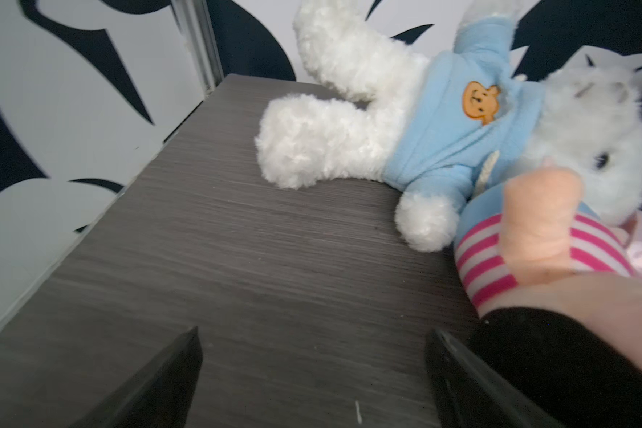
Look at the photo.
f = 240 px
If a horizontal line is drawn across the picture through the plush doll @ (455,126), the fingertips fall below it.
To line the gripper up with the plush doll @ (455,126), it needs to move 10.7 centimetres right.
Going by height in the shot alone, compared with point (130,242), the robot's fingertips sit lower.
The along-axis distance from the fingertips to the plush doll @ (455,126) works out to 12.0 centimetres.
